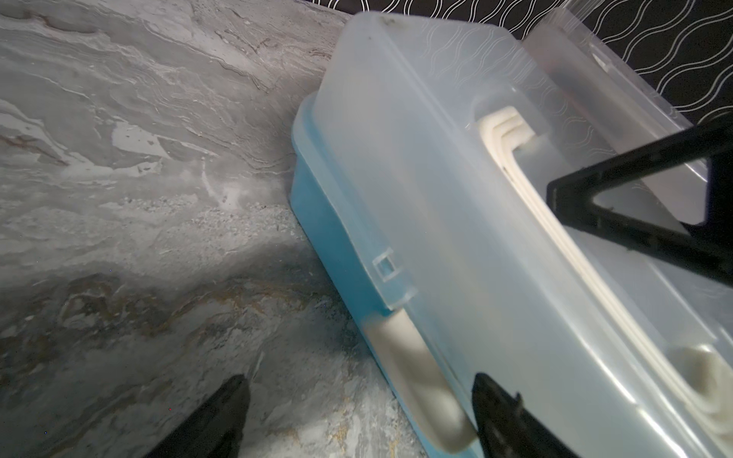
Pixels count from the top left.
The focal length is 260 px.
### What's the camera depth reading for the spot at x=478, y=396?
The spot at x=478, y=396 appears at a camera distance of 0.087 m.

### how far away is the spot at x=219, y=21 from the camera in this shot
As far as I can tell, the spot at x=219, y=21 is 0.246 m from the camera.

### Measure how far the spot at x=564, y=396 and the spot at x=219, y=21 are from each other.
Measured in 3D, the distance from the spot at x=564, y=396 to the spot at x=219, y=21 is 0.348 m.

